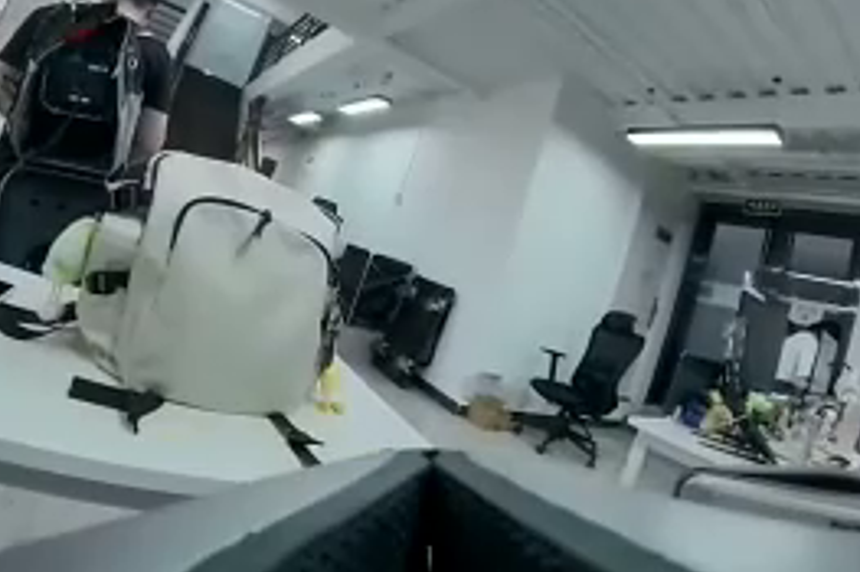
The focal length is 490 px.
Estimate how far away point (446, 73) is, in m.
4.385
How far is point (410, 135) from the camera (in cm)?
531.5
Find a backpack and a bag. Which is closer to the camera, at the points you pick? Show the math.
Backpack: at (80, 96), depth ≈ 113.1 cm
Bag: at (204, 305), depth ≈ 58.3 cm
Compare the depths: 58.3 < 113.1
Closer to the camera: bag
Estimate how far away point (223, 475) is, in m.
0.455
